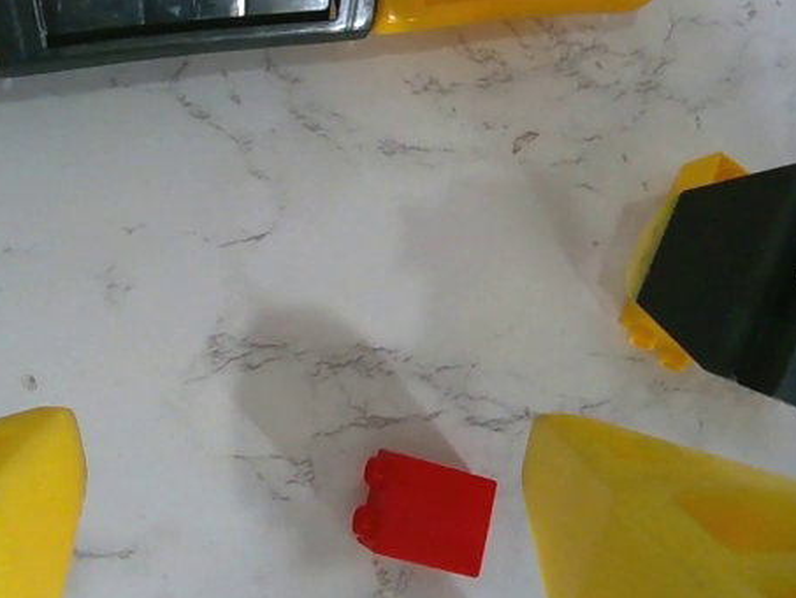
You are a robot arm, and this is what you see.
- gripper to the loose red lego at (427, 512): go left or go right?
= right
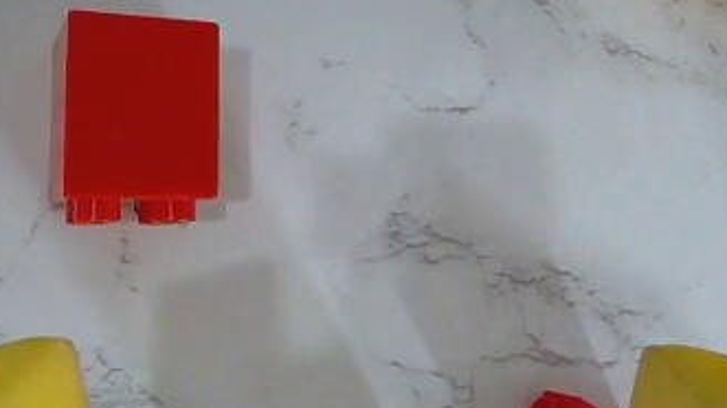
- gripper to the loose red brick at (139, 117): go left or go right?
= left
